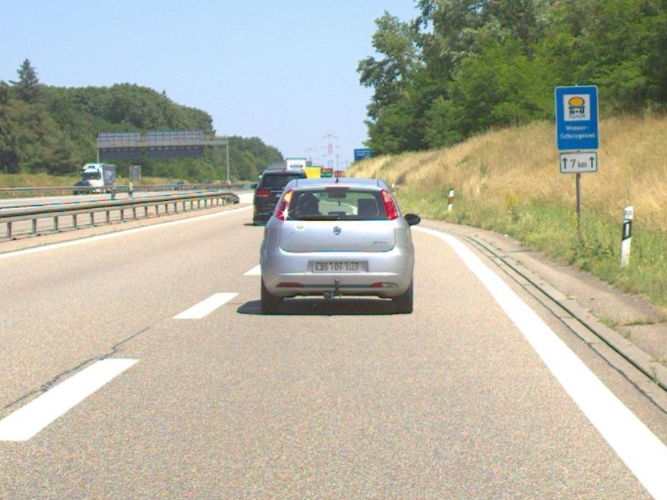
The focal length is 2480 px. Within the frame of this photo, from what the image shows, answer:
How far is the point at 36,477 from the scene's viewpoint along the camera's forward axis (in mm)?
12504

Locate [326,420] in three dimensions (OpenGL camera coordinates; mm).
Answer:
(-38, -1044, -15284)

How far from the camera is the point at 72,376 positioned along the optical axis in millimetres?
18352

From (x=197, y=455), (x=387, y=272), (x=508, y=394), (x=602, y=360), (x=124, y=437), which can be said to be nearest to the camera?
(x=197, y=455)

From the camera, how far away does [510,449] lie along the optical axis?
540 inches

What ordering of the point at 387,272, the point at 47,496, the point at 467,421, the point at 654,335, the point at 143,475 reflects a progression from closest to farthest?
the point at 47,496
the point at 143,475
the point at 467,421
the point at 654,335
the point at 387,272

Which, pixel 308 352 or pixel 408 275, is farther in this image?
pixel 408 275

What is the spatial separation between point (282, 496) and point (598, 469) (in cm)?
202

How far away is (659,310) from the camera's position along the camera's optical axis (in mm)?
26087

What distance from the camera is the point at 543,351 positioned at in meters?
20.8

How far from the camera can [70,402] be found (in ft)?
53.7

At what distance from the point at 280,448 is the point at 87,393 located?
11.5 ft

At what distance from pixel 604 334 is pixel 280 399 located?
23.5ft

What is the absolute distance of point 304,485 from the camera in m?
12.2

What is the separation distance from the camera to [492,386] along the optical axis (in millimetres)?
17800

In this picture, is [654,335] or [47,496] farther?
[654,335]

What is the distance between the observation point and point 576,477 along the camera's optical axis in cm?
1256

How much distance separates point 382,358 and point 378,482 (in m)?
7.90

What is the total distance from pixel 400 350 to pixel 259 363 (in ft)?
6.32

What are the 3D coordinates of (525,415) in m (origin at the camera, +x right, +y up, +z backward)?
(1.21, -1.04, -15.64)

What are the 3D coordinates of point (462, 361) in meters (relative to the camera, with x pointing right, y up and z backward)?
(1.02, -0.88, -19.72)

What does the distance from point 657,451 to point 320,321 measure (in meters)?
11.7

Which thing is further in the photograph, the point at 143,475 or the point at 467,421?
the point at 467,421
